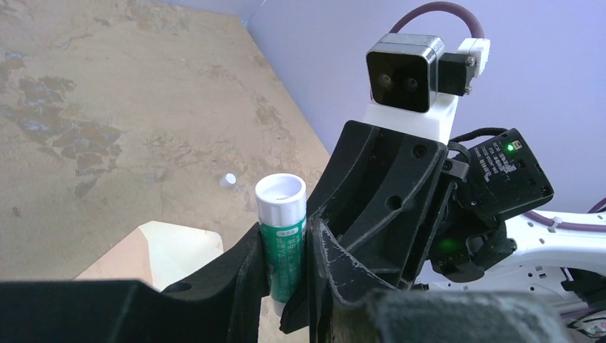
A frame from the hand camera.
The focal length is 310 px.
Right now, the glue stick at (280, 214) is 1.3 inches from the gripper tips.
